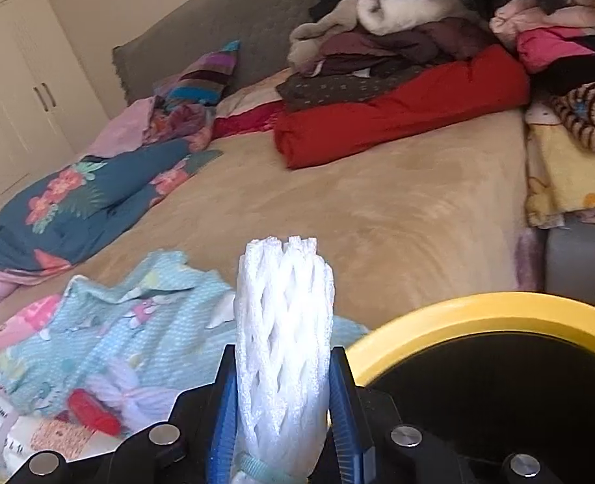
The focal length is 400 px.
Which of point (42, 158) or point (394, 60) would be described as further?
point (42, 158)

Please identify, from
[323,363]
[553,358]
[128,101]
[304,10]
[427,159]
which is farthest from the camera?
[128,101]

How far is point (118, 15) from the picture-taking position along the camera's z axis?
2085 millimetres

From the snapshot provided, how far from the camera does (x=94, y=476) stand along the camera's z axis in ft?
0.210

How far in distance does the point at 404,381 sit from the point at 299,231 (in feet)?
1.074

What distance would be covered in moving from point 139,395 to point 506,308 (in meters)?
0.316

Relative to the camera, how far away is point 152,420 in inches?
11.76

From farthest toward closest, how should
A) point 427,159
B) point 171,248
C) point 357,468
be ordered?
point 171,248
point 427,159
point 357,468

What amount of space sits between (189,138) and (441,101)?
843 millimetres

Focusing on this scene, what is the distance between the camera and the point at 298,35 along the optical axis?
2.859 ft

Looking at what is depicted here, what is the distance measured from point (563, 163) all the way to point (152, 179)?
977mm

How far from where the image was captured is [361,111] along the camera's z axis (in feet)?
2.316

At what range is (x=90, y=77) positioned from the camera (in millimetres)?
2636

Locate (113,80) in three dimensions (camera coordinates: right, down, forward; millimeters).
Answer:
(-1324, -1188, 2519)

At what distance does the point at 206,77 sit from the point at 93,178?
781 mm

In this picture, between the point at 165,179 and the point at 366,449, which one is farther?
the point at 165,179

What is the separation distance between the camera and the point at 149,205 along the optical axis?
3.263 ft

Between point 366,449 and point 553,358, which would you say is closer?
point 366,449

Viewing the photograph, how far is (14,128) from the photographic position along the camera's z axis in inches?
89.01

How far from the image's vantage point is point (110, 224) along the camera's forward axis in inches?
36.61

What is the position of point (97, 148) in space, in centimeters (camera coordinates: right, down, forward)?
(-75.1, -36.0, 134.4)

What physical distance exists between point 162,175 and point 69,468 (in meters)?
1.071

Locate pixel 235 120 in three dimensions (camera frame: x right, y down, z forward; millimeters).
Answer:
(-215, -424, 1338)
